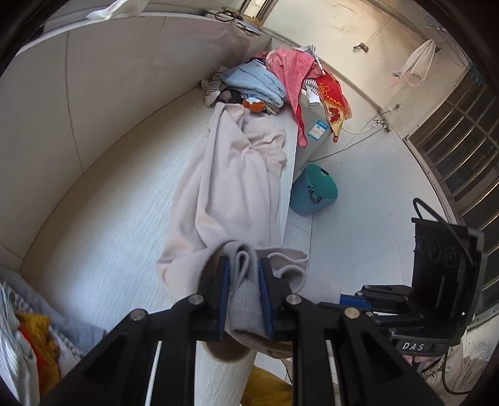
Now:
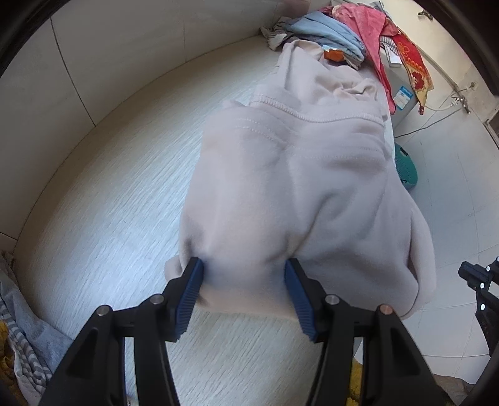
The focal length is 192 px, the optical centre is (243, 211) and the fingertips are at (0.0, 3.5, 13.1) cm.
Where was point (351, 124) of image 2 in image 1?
[248, 179]
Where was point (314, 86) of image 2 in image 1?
[229, 151]
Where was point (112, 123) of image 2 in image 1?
[98, 172]
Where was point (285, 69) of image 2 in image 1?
[213, 136]
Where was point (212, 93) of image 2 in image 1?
[165, 152]
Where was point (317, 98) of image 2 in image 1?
[230, 161]
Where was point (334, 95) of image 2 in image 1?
[242, 154]
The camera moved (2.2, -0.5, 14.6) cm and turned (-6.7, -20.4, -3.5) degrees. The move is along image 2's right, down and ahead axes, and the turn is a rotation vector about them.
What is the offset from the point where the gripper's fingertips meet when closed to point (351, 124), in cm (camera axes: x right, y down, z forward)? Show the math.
In image 1: (248, 179)
Lens distortion: too large to triangulate
Depth by eye ≈ 14.6 cm
Right of the camera ≈ 10.2 cm
Down from the camera ≈ -8.3 cm
From the fingertips = (right, down, depth) - fingertips = (10.2, -8.3, 14.6) - (0.0, 3.5, 13.1) = (10.2, -11.8, 1.5) cm
Is that point where the fingertips would close? no
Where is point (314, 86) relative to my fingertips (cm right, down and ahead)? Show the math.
In image 1: (229, 151)
Lens distortion: too large to triangulate
Depth by eye ≈ 19.2 cm
Right of the camera ≈ 9.1 cm
Down from the camera ≈ -16.0 cm
From the fingertips = (right, down, depth) - fingertips = (9.1, -16.0, 19.2) - (0.0, 3.5, 13.1) = (9.1, -19.5, 6.1) cm
Is that point where the fingertips would close? no
